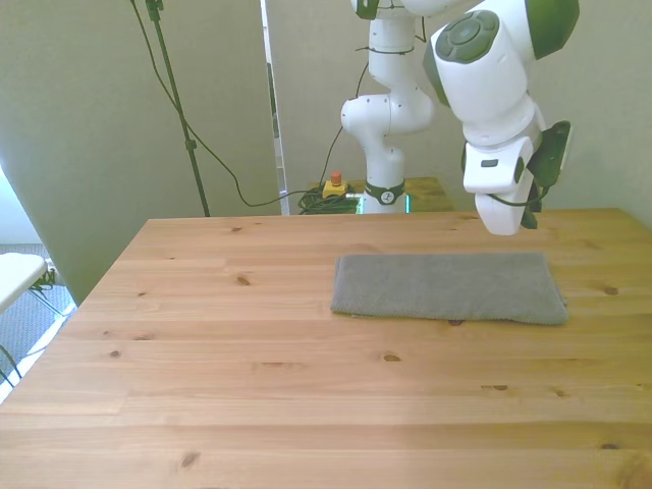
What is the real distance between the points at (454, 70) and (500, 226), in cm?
21.4
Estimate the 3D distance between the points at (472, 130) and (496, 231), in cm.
14.3
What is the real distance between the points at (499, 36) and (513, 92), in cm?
6.2
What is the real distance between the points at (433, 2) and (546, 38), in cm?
24.0
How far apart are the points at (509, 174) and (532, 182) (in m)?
0.145
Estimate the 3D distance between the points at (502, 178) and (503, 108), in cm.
8.2
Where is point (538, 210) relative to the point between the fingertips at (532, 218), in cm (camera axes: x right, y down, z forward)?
0.7, -1.3, -0.6
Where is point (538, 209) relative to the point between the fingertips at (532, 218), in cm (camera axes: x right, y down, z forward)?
0.6, -1.4, -0.8
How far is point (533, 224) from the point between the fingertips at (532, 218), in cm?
2.4
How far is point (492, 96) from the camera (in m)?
0.443
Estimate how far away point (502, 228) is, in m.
0.538
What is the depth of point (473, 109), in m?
0.462
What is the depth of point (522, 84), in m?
0.448
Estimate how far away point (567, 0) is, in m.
0.457
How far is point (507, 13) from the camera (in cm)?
47.4
